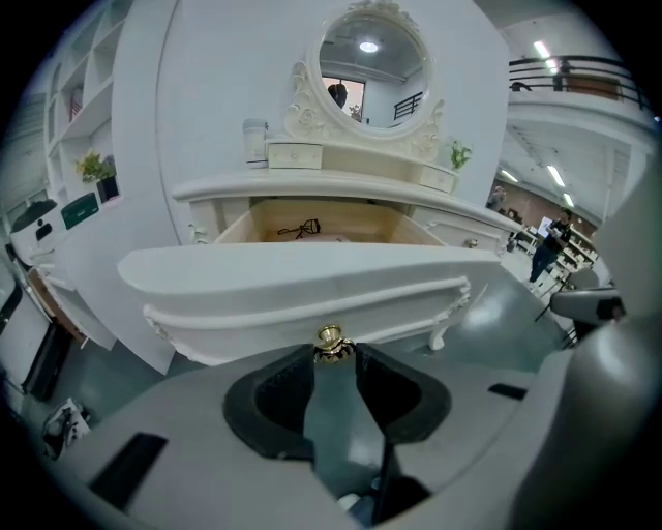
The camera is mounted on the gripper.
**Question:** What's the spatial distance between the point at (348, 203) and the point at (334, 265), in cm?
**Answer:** approx 27.6 cm

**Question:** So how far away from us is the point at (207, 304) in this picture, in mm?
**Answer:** Looks like 85 mm.

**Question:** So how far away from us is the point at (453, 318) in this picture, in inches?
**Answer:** Looks like 5.5 in.

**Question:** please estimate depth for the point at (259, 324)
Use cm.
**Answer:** The point at (259, 324) sits about 9.6 cm away.

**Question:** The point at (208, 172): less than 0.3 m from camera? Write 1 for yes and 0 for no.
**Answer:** 0

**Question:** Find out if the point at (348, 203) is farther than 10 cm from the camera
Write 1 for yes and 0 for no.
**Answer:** 1

